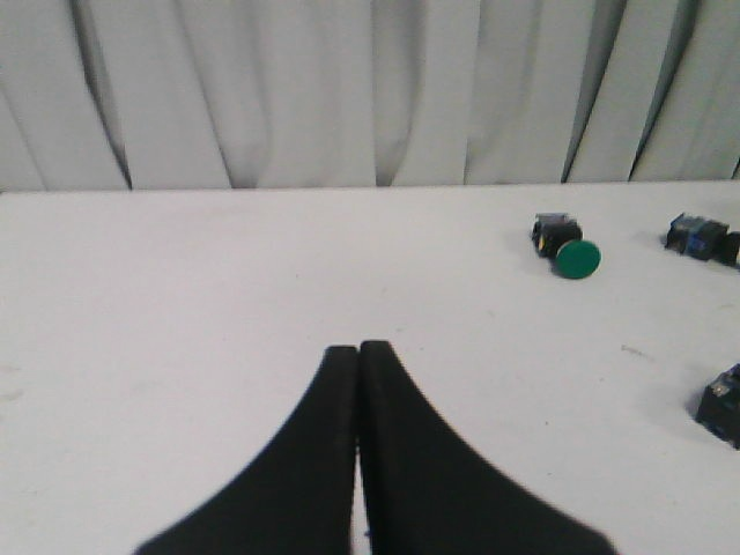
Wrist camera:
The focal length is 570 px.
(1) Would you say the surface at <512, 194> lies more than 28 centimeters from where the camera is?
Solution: Yep.
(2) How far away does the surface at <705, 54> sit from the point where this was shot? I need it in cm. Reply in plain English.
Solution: Looks like 58.8 centimeters.
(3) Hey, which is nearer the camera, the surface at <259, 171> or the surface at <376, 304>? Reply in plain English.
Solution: Should be the surface at <376, 304>.
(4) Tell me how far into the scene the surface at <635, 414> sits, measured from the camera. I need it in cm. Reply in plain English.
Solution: Depth: 38.0 centimeters.
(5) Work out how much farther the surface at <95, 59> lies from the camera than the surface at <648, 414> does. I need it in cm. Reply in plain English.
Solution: By about 20.7 centimeters.
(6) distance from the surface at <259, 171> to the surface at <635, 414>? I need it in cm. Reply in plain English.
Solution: About 45.5 centimeters apart.
